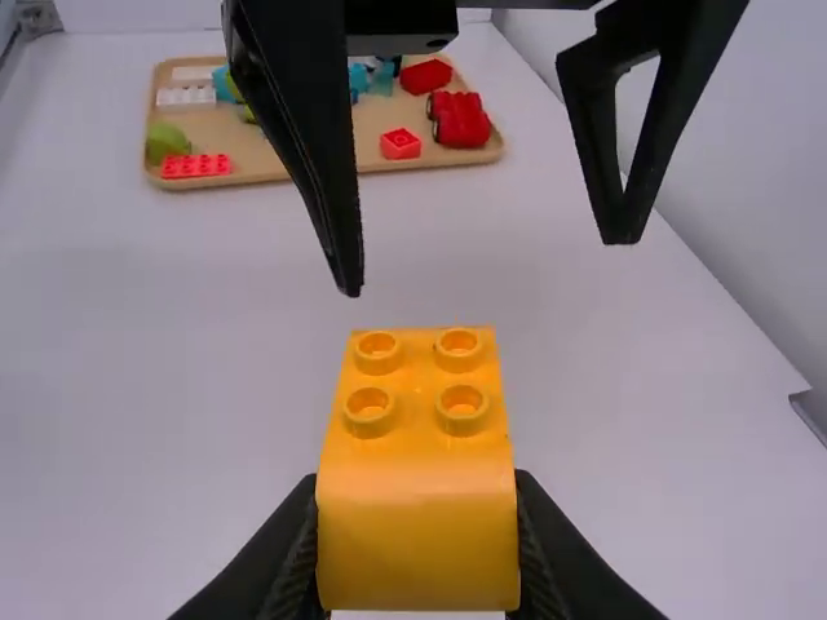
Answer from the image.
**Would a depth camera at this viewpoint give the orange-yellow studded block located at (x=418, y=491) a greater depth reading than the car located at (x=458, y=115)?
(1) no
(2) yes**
1

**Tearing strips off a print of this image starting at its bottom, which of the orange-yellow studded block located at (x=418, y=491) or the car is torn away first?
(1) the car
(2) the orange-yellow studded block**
2

